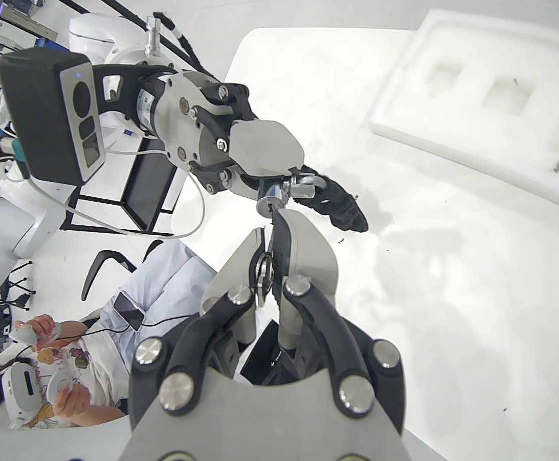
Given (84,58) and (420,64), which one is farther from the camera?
(420,64)

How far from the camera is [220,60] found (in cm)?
162.4

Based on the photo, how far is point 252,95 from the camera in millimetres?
577

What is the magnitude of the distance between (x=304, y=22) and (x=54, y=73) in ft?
5.343

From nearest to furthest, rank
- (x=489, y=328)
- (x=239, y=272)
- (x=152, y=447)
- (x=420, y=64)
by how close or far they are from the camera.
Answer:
(x=152, y=447)
(x=239, y=272)
(x=489, y=328)
(x=420, y=64)

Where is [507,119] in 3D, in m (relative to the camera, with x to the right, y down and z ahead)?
(0.311, -0.152, 0.299)

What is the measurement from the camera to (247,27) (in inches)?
59.51

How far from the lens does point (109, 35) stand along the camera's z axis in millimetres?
207

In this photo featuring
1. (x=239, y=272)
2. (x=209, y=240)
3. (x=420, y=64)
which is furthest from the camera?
(x=209, y=240)

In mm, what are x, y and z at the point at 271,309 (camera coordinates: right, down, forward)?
(-21, 167, 502)

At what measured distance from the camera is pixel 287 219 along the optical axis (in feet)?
0.368

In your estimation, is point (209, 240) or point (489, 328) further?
point (209, 240)

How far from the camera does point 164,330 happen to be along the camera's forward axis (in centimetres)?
72.5

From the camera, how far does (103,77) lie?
0.544 ft

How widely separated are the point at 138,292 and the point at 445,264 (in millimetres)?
893

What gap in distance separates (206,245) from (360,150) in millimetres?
431

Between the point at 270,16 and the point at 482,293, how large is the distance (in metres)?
1.845

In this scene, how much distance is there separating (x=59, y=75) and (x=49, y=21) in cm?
677.6

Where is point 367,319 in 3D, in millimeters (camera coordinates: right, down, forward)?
(149, 152, 401)

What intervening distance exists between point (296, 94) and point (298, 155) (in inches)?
16.48

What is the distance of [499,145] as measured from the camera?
11.84 inches

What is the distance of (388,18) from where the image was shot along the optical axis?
1.023 meters

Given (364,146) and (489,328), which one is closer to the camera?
(489,328)
